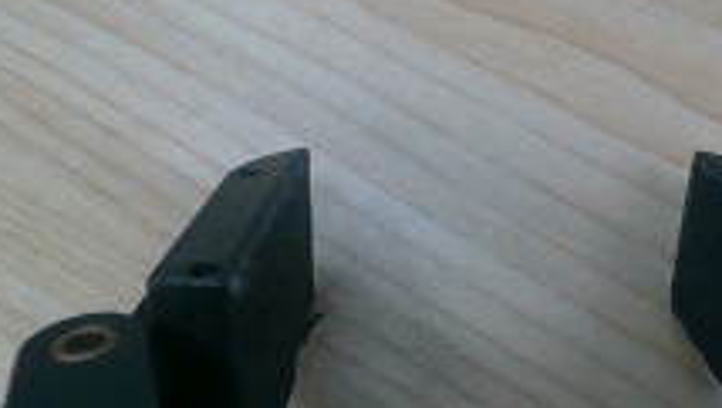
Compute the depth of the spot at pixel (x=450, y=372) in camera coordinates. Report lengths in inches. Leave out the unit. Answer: 4.1
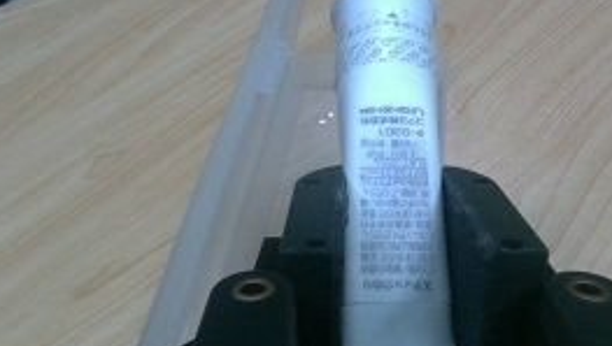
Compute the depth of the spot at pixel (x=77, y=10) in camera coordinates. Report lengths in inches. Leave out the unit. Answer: 13.2
